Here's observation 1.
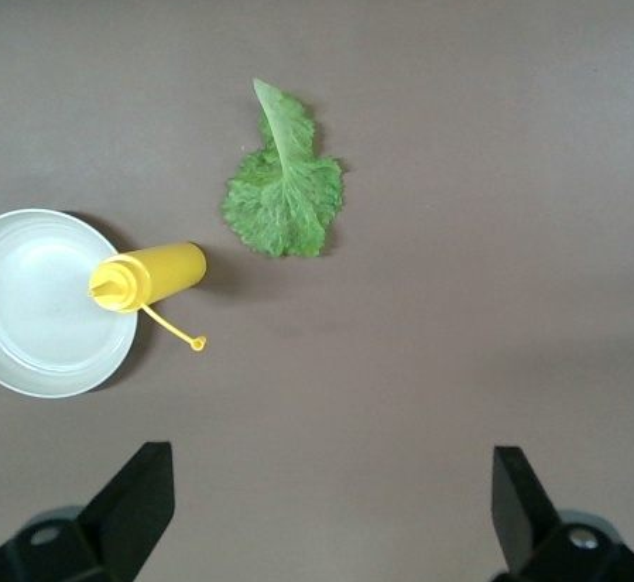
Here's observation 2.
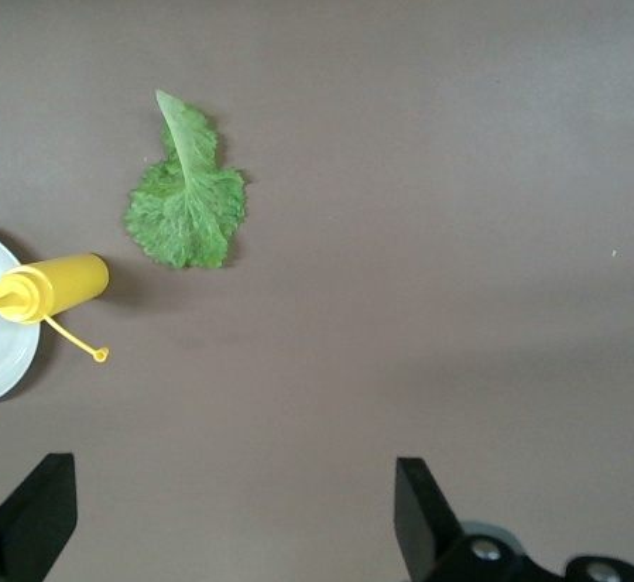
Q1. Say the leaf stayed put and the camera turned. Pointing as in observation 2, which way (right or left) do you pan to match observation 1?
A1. left

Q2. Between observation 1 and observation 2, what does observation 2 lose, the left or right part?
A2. left

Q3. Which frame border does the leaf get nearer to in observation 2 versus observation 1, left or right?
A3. left

